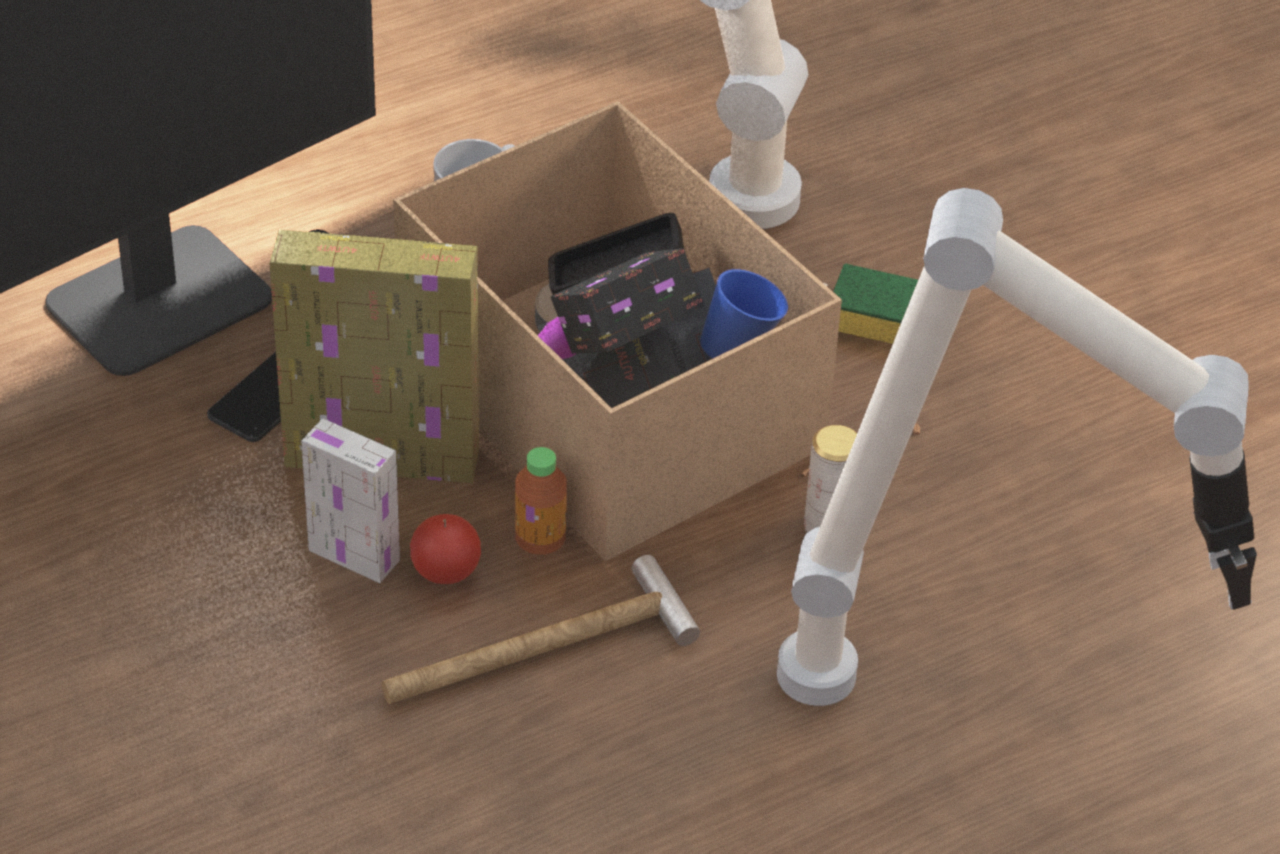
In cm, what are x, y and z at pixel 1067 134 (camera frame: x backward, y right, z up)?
(-377.4, 52.7, 36.0)

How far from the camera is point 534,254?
3509 mm

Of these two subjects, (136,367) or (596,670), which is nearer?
(596,670)

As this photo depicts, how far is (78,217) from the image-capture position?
3.338 m

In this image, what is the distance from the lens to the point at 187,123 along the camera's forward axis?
11.040ft

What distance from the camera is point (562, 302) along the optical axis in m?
3.222

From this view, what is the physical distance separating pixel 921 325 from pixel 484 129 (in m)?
1.128

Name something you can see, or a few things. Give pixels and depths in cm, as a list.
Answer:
- sponge (872, 302): 348.6 cm
- box (379, 346): 318.7 cm

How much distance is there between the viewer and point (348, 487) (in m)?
3.134

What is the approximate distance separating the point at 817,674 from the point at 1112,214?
85.6 centimetres

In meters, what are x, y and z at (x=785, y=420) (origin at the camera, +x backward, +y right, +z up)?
(-3.294, 0.156, 0.007)

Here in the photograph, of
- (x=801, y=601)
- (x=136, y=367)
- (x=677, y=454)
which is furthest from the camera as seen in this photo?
(x=136, y=367)

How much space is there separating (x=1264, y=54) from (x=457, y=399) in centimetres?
127.3

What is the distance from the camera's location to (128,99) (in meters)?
3.285

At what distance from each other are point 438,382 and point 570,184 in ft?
1.209

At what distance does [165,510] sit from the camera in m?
3.277

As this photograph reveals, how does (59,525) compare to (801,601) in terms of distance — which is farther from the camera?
(59,525)

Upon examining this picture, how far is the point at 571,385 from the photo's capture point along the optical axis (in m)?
3.138
